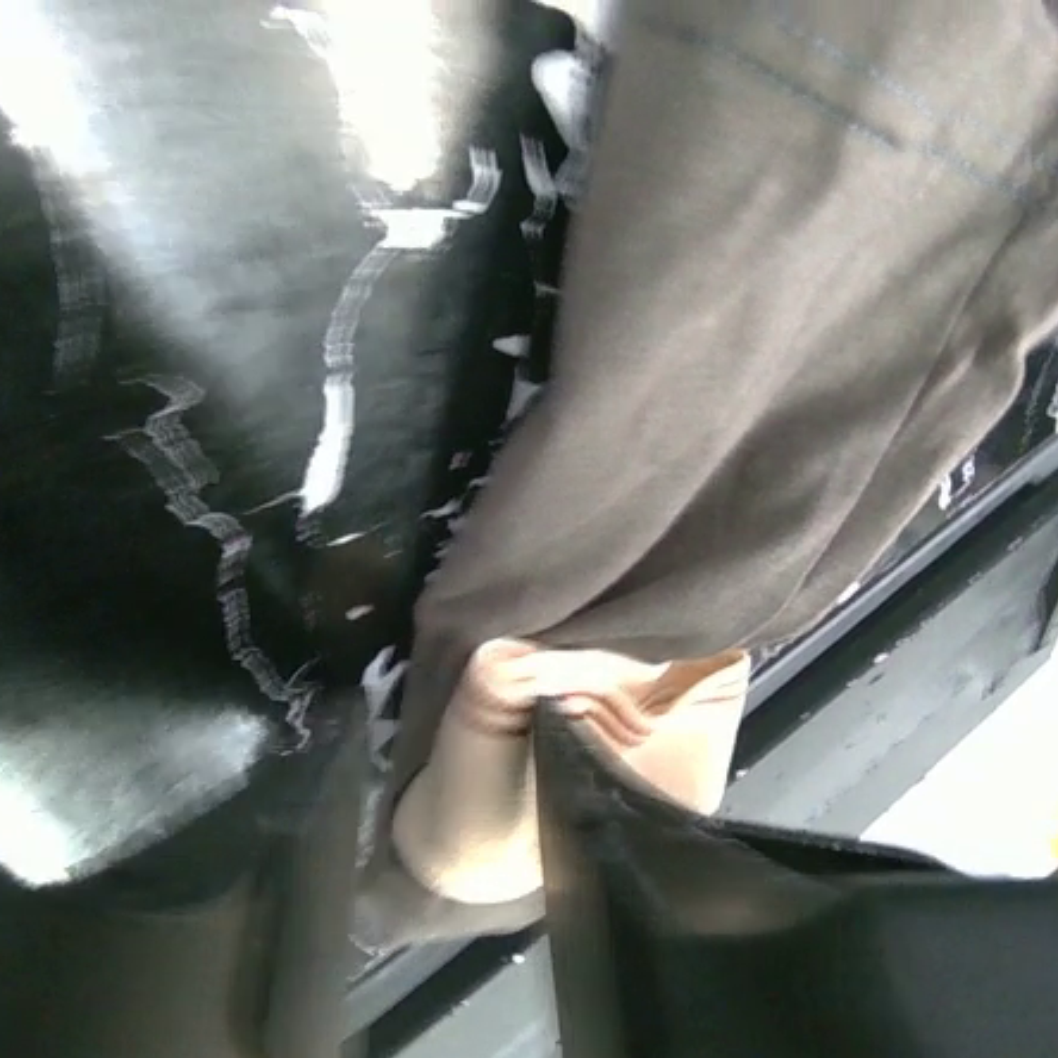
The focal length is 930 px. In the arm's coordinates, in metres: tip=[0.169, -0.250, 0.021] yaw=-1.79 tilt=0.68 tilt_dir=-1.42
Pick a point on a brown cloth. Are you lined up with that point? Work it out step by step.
Brown cloth: pixel (854, 201)
Spot straight below the gripper: (451, 701)
Error right in the picture ≈ 0.059 m
Error up in the picture ≈ 0.072 m
Picture right, in the arm's axes = (cos(yaw), sin(yaw)) = (cos(-1.79), sin(-1.79)) = (-0.217, -0.976)
Picture up, in the arm's axes = (-sin(yaw), cos(yaw)) = (0.976, -0.217)
Move = error right × picture right + error up × picture up = 0.059 × (-0.217, -0.976) + 0.072 × (0.976, -0.217) = (0.057, -0.073) m
Target = tip + move = (0.169, -0.250) + (0.057, -0.073) = (0.226, -0.323) m
Distance to move = √(0.057² + (-0.073)²) = 0.093 m
Lined up (within 0.02 m)? 0.093 ≥ 0.02, so no
